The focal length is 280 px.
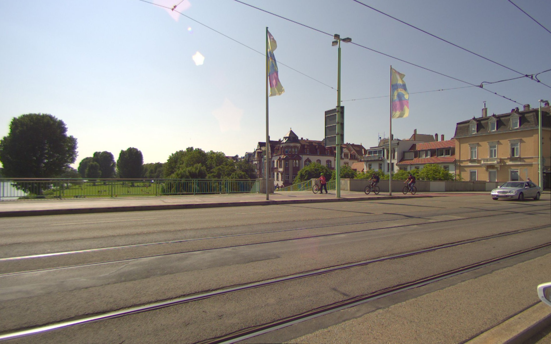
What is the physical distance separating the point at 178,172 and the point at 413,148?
44673 mm

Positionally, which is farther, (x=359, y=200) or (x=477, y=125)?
(x=477, y=125)

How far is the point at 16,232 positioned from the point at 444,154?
5650 cm

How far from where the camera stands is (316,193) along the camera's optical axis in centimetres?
2011

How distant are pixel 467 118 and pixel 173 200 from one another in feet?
163

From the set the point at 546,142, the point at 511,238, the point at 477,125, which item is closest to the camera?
the point at 511,238

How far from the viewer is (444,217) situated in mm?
9755

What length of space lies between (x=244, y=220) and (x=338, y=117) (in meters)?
13.0

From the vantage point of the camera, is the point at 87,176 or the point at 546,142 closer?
the point at 87,176

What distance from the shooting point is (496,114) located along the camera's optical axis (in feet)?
138

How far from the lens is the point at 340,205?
549 inches

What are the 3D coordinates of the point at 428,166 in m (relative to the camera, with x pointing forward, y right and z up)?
(39.96, 21.41, 1.00)

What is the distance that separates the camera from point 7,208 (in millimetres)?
10596

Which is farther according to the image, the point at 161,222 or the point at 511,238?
the point at 161,222

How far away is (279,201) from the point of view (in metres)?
16.3

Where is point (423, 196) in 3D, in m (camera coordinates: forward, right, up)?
(21.95, 11.33, -1.65)

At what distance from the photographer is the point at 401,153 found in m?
59.6

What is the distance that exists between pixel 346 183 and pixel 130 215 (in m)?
19.9

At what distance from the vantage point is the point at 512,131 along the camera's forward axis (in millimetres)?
39976

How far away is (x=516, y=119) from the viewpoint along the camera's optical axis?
39680 millimetres

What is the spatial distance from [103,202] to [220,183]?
4854 cm

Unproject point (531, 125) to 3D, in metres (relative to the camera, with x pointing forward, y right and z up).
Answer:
(37.80, 33.95, 6.25)

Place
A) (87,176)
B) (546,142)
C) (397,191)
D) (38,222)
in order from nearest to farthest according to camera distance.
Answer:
(38,222) → (87,176) → (397,191) → (546,142)
